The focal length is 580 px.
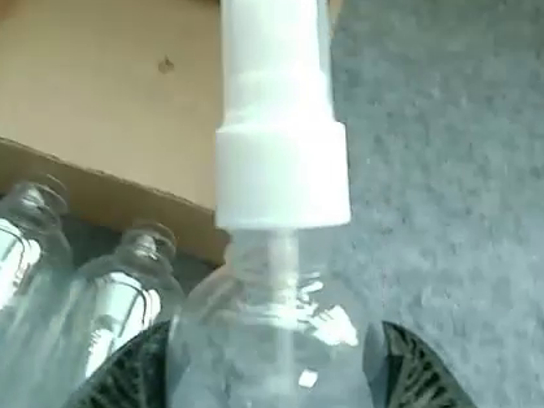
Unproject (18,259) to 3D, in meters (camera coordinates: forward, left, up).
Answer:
(0.197, 0.084, -0.018)

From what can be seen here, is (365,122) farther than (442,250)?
Yes

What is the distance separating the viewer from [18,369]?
0.194 metres

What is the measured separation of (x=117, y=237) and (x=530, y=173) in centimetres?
19.5

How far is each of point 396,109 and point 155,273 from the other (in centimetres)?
15.3

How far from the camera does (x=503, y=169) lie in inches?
11.07

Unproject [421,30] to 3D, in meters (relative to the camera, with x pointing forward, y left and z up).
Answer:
(0.329, -0.084, 0.097)

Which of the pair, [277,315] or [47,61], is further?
[47,61]

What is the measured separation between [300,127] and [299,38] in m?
0.016

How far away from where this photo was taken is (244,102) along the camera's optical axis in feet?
0.342

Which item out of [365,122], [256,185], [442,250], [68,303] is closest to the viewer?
[256,185]

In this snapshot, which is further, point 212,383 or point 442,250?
point 442,250

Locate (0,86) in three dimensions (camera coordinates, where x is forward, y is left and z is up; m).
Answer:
(0.255, 0.115, 0.050)

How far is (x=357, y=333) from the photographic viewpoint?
0.108 meters

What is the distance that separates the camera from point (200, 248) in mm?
219

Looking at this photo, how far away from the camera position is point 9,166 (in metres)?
0.208

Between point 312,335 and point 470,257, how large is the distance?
0.543ft

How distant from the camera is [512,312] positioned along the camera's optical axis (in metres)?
0.237

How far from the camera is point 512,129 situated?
29.8cm

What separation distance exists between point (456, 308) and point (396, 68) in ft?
0.447

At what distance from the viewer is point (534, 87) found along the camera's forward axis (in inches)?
12.57

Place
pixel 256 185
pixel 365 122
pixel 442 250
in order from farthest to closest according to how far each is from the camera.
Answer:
pixel 365 122
pixel 442 250
pixel 256 185

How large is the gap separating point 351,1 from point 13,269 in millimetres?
230
